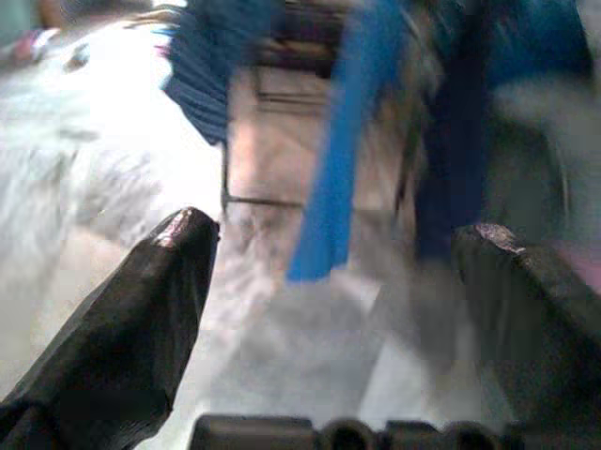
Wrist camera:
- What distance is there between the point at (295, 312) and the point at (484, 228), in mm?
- 952 millimetres
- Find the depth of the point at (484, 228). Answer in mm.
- 93 millimetres
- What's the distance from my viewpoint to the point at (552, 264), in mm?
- 72 millimetres
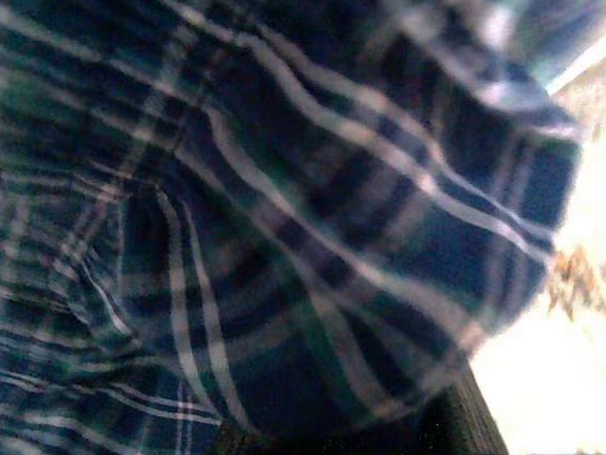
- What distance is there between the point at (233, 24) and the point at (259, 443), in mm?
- 66 millimetres
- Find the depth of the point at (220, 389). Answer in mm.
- 68 millimetres
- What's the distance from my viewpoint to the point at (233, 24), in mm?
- 73 millimetres
